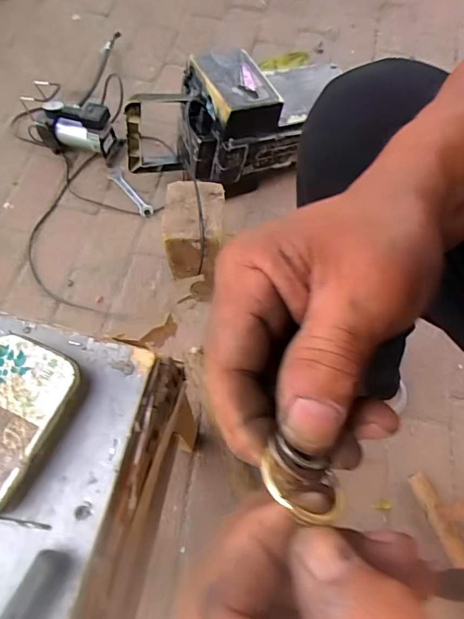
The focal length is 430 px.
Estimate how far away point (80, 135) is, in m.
0.86
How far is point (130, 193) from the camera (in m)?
0.88
